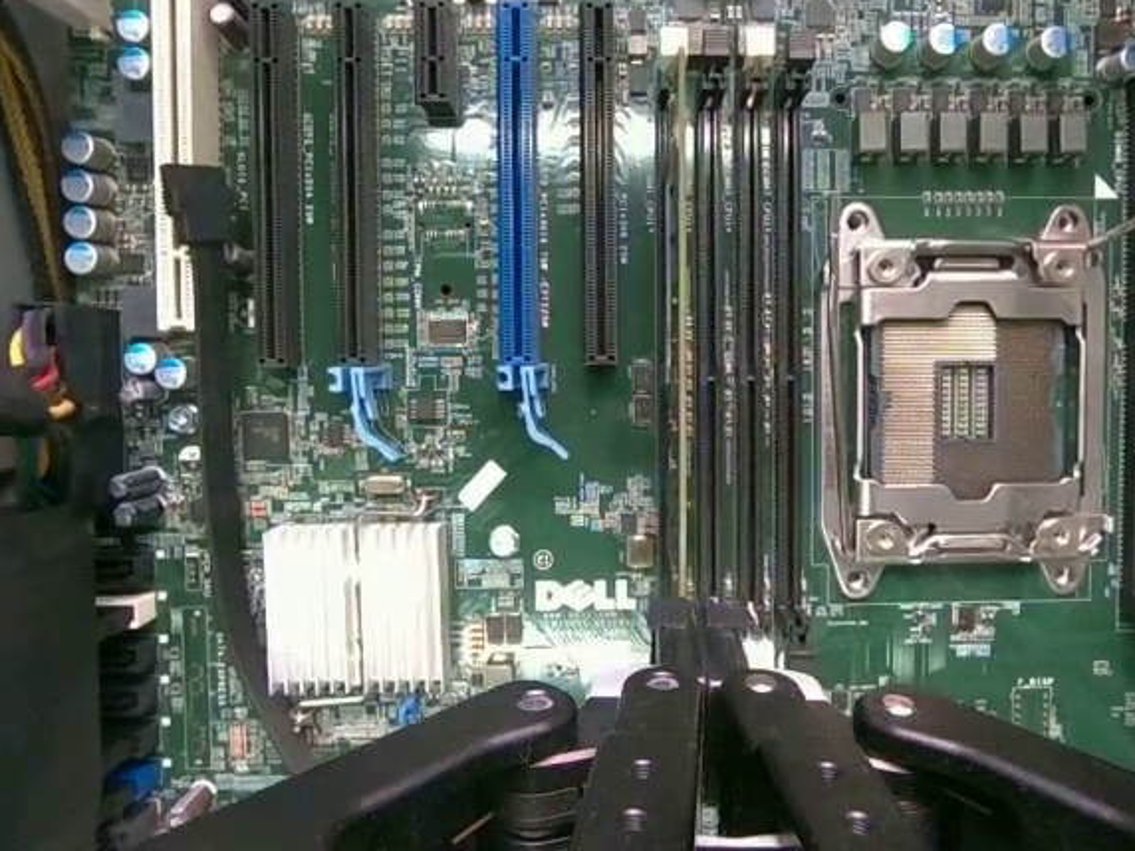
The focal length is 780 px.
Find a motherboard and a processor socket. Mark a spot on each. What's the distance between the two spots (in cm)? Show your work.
Motherboard: at (455, 552), depth: about 20.3 cm
Processor socket: at (963, 395), depth: about 20.4 cm
Offset in the image plane: about 13.9 cm
Depth offset = 20.4 - 20.3 = 0.1 cm
Total distance = sqrt(offset in the image plane^2 + depth offset^2) = sqrt(13.9^2 + 0.1^2) = 13.9 cm
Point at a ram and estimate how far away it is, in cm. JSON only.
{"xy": [679, 336], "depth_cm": 19.7}
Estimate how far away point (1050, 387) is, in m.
0.204
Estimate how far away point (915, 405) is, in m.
0.203
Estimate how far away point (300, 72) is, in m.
0.199
